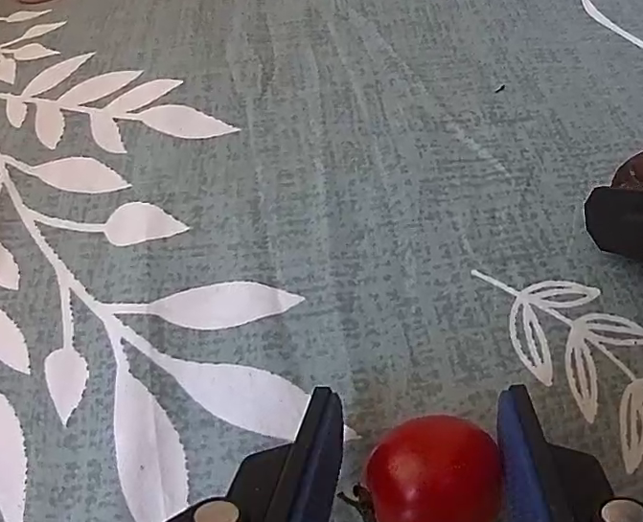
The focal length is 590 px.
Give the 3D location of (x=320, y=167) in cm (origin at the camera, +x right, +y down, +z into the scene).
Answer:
(-0.1, -3.1, 19.5)

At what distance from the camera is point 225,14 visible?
0.267 m

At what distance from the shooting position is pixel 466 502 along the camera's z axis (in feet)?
0.342

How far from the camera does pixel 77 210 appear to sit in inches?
7.51

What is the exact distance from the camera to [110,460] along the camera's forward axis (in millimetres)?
133

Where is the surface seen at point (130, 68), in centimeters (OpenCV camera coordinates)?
(-8.7, -8.4, 24.3)

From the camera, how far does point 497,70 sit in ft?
0.749

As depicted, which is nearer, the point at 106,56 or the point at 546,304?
the point at 546,304

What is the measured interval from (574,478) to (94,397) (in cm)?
11.7

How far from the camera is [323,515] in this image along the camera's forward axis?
95 mm

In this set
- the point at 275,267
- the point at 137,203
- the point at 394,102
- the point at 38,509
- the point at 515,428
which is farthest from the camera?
the point at 394,102

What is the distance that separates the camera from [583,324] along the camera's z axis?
148mm

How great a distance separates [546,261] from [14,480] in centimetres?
16.0

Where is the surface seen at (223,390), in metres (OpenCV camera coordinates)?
(-0.025, 0.032, 0.145)

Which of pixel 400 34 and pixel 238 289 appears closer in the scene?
pixel 238 289

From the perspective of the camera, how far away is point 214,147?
205mm

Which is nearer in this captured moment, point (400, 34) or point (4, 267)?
point (4, 267)

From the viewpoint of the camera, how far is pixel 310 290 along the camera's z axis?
0.163 metres

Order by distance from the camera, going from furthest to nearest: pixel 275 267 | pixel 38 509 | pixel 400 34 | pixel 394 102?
1. pixel 400 34
2. pixel 394 102
3. pixel 275 267
4. pixel 38 509

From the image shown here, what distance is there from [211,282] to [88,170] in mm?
76

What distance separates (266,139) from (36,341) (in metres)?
0.104

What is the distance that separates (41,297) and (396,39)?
17.7 cm
